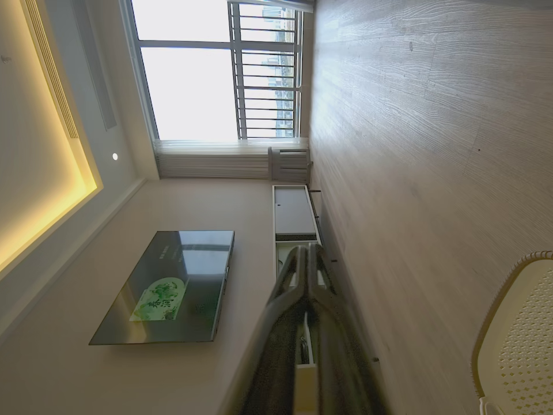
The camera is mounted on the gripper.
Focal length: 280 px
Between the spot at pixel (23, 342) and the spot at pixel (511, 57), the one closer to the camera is the spot at pixel (511, 57).
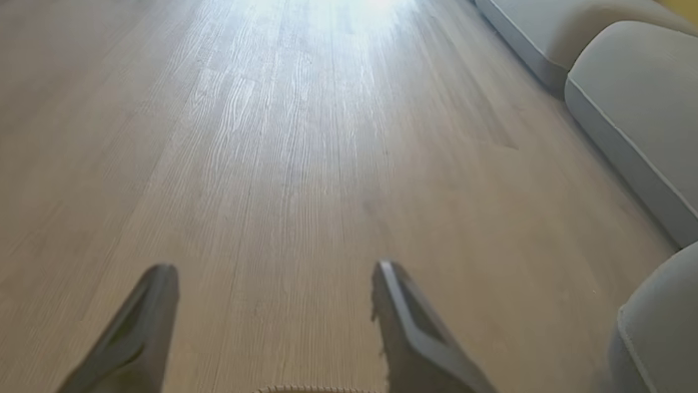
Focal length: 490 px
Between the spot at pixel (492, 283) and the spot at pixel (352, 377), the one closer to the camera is the spot at pixel (352, 377).
